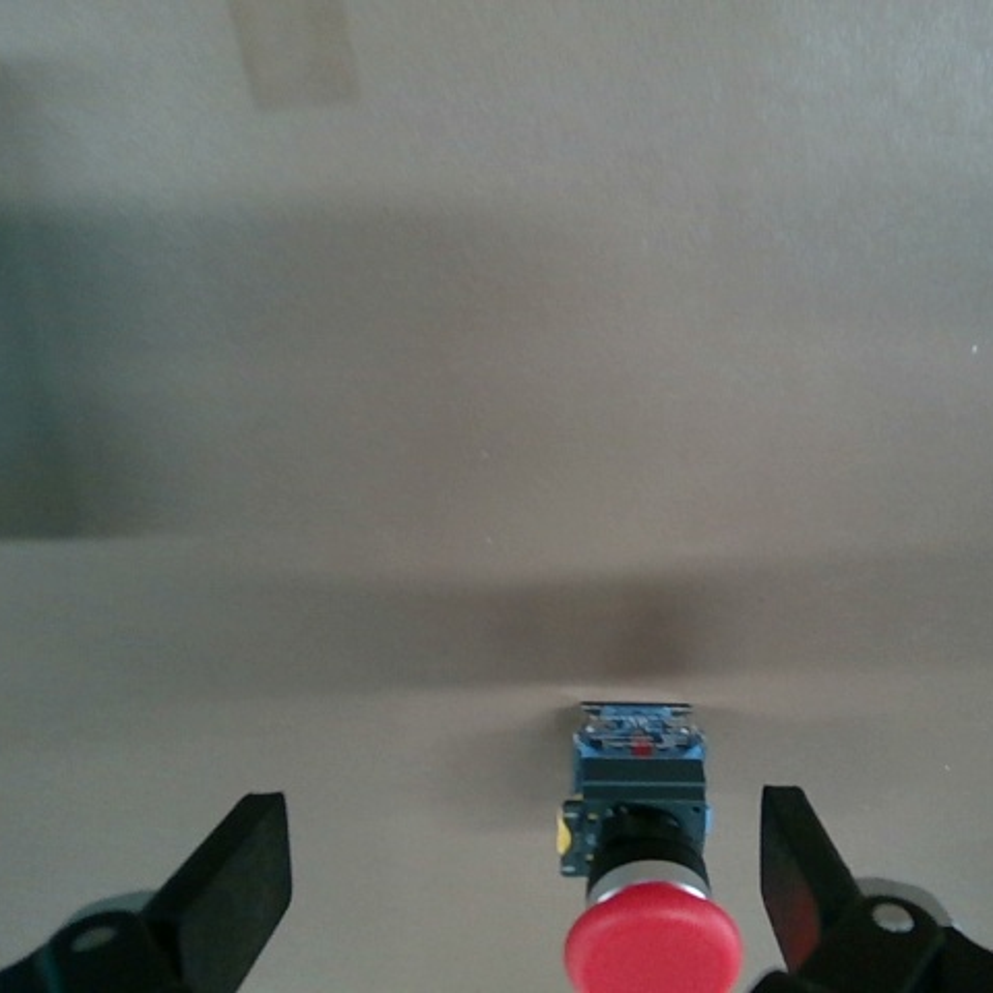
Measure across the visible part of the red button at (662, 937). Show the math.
Real span ~ 3.7 cm
Edges: (567, 937), (739, 937)
Span in the image = 739 - 567 = 172 px
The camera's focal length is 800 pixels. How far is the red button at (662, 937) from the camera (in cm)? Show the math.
Distance from the camera = focal length * real span / span in the image = 800 * 3.7 / 172 = 17.2 cm
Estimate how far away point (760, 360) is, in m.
0.199
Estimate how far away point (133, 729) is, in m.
0.233
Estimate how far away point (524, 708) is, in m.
0.235
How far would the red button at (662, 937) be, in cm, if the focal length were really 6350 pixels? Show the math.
Distance from the camera = focal length * real span / span in the image = 6350 * 3.7 / 172 = 136.6 cm
